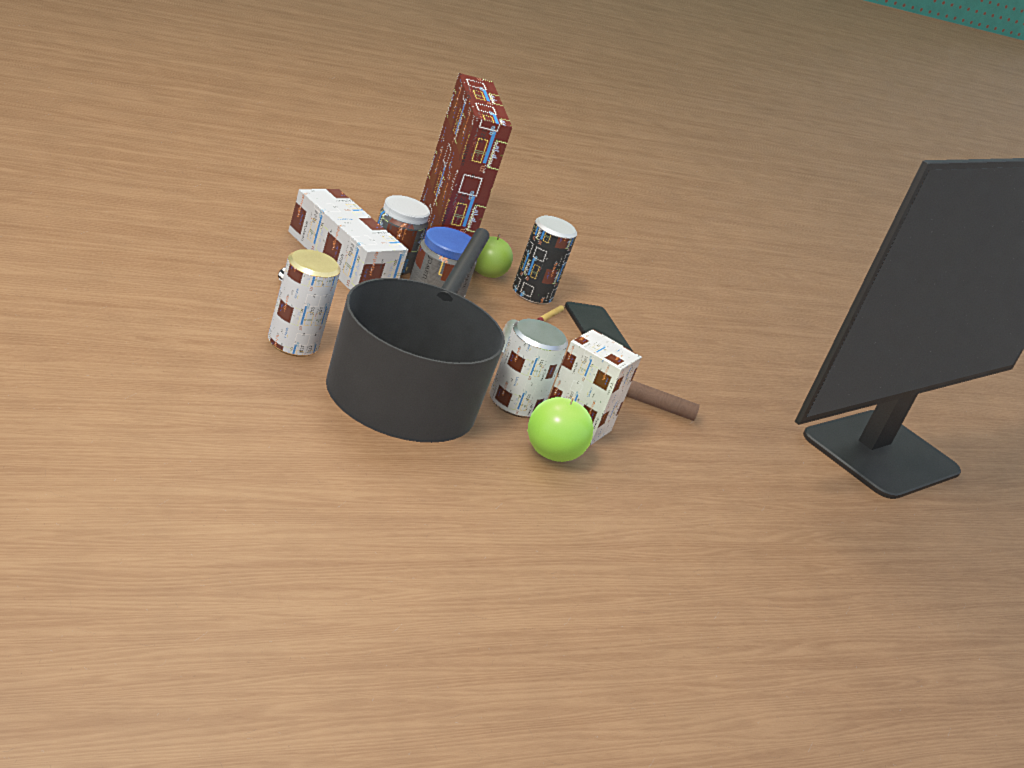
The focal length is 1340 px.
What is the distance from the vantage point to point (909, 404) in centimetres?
195.3

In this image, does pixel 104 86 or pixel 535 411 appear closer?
pixel 535 411

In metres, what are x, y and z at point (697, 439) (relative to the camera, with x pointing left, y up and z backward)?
(-0.254, -0.076, -1.838)

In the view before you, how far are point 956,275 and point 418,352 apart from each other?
0.72 meters

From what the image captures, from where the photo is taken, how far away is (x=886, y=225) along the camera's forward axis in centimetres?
297.0

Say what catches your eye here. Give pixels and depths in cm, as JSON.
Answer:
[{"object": "can", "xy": [303, 302], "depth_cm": 165.0}]

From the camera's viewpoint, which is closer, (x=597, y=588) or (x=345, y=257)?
(x=597, y=588)

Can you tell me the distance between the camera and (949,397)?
2243mm

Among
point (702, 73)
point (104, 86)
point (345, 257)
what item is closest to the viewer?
point (345, 257)

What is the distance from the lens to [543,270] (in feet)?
6.61

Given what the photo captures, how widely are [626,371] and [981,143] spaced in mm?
2691

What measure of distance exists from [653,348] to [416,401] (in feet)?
1.89

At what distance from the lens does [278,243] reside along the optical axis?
6.396 ft

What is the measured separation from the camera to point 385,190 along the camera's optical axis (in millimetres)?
2245

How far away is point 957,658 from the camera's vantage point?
157.5cm

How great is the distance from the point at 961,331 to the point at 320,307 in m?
0.90

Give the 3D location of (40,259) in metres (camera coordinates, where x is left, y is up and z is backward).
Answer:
(0.596, 0.157, -1.699)

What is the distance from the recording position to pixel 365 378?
158.0 centimetres
